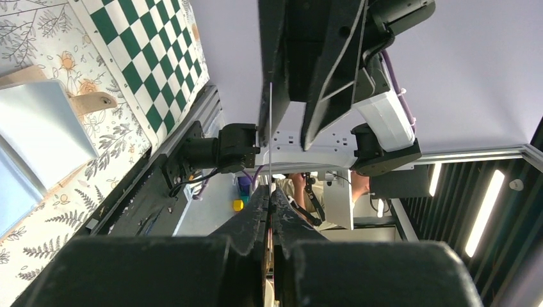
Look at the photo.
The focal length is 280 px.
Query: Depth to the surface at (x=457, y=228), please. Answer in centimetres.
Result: 344.9 cm
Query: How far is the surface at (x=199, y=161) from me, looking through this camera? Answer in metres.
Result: 0.536 m
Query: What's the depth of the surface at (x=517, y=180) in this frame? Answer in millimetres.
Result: 2520 mm
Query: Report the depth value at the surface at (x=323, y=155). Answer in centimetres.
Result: 50.7 cm
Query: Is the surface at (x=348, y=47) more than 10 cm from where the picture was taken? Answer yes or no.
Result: yes
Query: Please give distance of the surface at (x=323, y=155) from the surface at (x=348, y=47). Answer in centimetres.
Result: 32.3 cm
